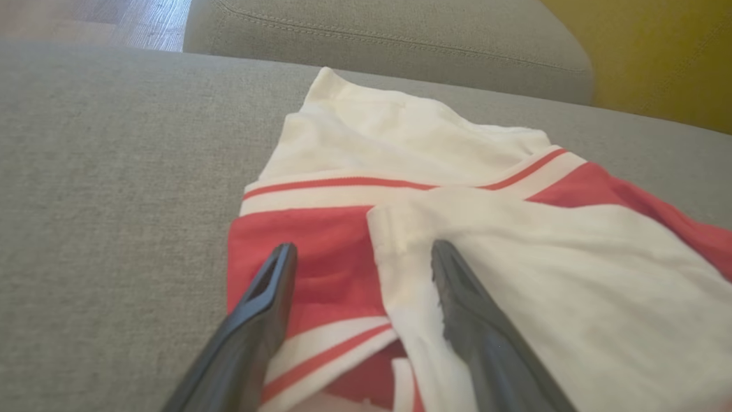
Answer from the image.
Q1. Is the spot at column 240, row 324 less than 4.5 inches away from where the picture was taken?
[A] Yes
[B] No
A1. A

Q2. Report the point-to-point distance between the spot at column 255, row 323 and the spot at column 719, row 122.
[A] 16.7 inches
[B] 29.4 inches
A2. B

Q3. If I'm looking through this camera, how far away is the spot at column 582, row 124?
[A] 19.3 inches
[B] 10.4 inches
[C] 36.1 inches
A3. B

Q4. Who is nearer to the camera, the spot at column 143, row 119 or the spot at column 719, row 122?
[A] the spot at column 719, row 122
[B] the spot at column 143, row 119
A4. B

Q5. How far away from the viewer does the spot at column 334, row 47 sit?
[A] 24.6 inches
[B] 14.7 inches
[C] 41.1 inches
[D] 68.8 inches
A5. B

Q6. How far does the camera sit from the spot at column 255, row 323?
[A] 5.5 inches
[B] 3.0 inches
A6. B

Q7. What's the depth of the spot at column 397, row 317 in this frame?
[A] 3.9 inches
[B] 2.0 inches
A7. A

